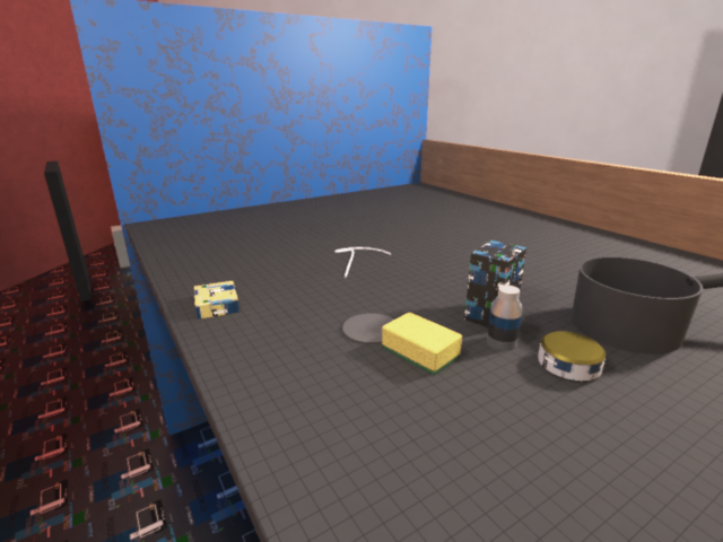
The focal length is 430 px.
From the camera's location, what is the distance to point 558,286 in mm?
887

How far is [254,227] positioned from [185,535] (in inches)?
36.31

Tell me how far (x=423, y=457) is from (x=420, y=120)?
1.55 m

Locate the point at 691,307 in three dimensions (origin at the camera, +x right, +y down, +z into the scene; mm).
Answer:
(487, 54, 638)

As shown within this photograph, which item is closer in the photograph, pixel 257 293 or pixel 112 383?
pixel 257 293

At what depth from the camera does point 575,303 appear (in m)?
0.74

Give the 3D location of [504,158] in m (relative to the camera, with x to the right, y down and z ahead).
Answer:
(0.489, -0.385, 1.481)

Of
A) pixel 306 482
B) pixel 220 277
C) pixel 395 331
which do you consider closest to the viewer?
pixel 306 482

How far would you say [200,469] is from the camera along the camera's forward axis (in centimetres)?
148.4

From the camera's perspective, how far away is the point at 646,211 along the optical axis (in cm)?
113.4

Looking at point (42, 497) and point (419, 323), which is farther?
point (42, 497)

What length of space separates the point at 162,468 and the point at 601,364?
146.2cm

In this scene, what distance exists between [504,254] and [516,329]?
12.3 centimetres

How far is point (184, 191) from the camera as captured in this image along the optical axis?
4.511ft

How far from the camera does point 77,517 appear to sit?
1.32m

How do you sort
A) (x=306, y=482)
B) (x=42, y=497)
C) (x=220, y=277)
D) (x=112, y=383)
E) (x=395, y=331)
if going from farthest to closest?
1. (x=112, y=383)
2. (x=42, y=497)
3. (x=220, y=277)
4. (x=395, y=331)
5. (x=306, y=482)

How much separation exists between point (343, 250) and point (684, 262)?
2.611ft

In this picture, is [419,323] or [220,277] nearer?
[419,323]

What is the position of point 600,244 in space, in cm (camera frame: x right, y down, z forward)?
(61.9, -6.9, 112.2)

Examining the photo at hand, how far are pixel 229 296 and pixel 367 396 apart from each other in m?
0.35

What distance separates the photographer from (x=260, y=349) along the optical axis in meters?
0.68

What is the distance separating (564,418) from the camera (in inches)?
20.94

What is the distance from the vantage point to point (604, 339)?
2.237 feet
